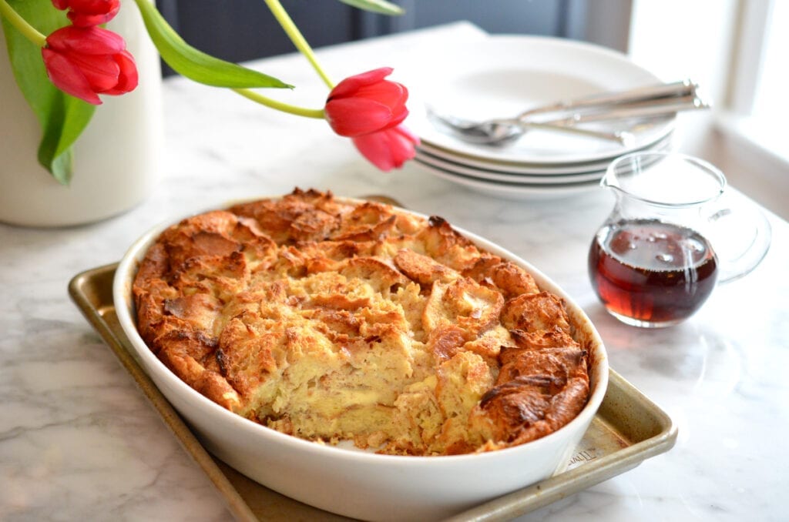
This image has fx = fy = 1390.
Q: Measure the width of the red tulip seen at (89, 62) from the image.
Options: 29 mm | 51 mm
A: 51 mm
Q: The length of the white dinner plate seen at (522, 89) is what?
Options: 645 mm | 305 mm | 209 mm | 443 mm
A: 209 mm
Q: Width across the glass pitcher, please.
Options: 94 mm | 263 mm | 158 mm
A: 94 mm
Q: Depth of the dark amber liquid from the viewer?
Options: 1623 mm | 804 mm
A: 804 mm
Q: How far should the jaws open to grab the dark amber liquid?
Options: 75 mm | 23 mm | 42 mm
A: 75 mm
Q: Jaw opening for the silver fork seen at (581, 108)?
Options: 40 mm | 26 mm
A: 26 mm
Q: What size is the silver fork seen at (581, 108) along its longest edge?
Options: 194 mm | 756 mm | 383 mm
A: 194 mm
